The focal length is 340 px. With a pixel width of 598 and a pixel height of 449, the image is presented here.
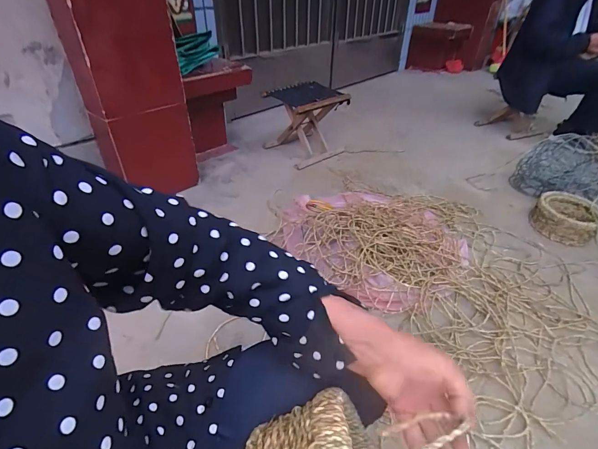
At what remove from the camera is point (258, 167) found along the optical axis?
61.25 inches

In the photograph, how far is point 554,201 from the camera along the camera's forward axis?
1.37 metres

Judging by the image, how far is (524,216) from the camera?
1.45 meters

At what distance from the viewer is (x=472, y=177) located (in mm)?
1698

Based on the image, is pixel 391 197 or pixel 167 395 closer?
pixel 167 395

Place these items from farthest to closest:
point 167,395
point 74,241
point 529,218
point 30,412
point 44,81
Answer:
point 529,218
point 44,81
point 167,395
point 74,241
point 30,412

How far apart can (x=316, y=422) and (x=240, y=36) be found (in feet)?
7.48

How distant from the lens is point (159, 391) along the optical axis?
403 millimetres

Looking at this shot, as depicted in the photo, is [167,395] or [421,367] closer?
[421,367]

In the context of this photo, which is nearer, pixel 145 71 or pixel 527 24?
pixel 145 71

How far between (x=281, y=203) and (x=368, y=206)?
0.35 meters

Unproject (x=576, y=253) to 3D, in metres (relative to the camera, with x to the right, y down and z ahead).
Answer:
(1.003, 0.105, 1.223)

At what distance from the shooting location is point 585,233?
4.051 ft

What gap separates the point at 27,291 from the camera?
19.6cm

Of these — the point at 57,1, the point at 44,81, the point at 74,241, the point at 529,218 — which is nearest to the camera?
the point at 74,241

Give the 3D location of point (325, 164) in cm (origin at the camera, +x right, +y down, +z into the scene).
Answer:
(13.7, -30.8, 172.2)

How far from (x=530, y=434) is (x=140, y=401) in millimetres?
810

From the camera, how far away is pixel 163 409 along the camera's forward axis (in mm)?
381

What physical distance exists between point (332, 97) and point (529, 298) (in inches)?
42.84

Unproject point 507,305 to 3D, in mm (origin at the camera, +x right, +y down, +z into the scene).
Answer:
(623, 243, 1017)

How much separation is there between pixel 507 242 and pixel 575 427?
2.154 feet

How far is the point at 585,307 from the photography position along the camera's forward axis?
103.8 cm

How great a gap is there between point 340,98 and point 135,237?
4.704 ft
